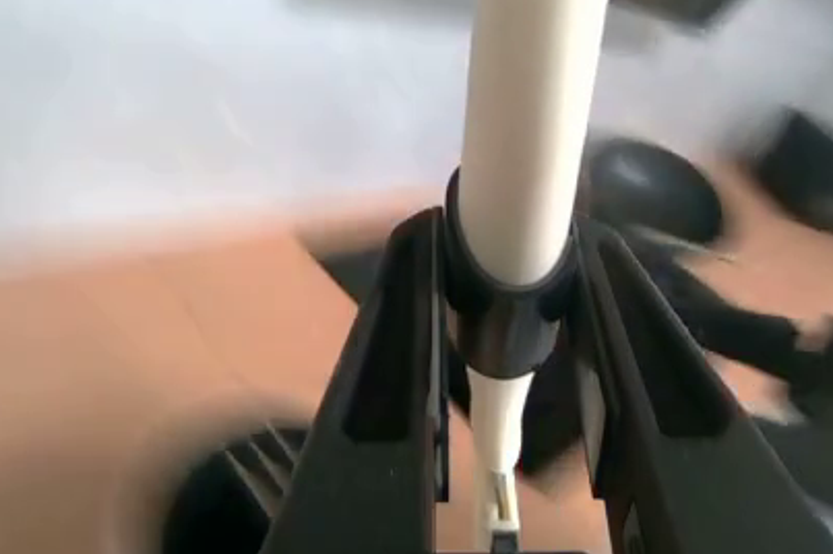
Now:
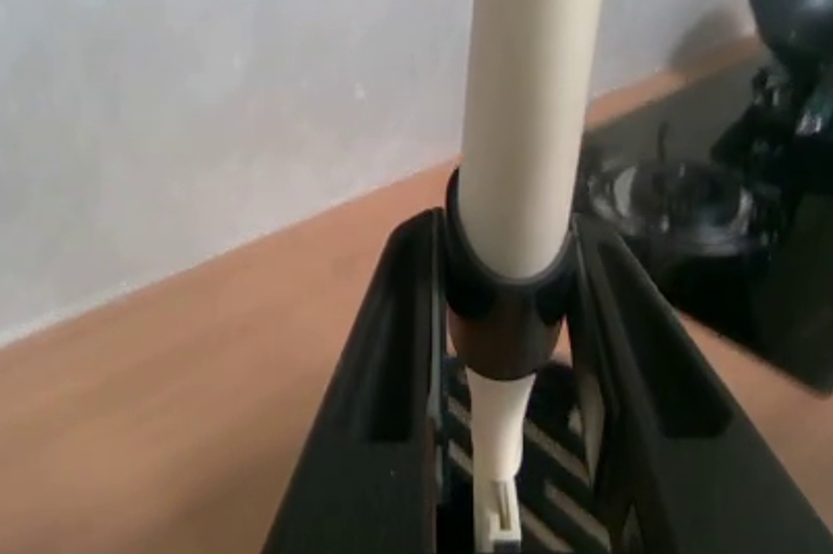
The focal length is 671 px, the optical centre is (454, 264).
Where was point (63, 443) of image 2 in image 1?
out of view
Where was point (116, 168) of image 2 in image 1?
[6, 169]
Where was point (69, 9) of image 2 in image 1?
[14, 30]
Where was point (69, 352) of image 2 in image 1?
out of view
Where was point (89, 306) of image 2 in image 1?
out of view
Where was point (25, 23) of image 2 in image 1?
out of view
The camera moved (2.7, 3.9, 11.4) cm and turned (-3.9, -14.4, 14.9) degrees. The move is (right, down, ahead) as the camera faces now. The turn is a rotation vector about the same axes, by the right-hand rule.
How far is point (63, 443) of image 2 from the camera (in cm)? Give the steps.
In image 1: out of view, so can't triangulate
Depth by eye ~ 45.9 cm
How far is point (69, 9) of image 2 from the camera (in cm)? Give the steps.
In image 1: (14, 30)
Lens distortion: small
Without the rotation = (14, 30) rotated by (3.9, 14.4, -14.9) degrees = (174, 100)
Parallax in x = 174 - 69 = 105 px
Pixels from centre = 174 - 454 = -280 px
Depth = (focal length * move right - pixels from centre * move ahead) / parallax = (671 * 2.7 - (-280) * 11.4) / 105 = (1811.7 - (-3192)) / 105 = 5003.7 / 105 = 47.7 cm
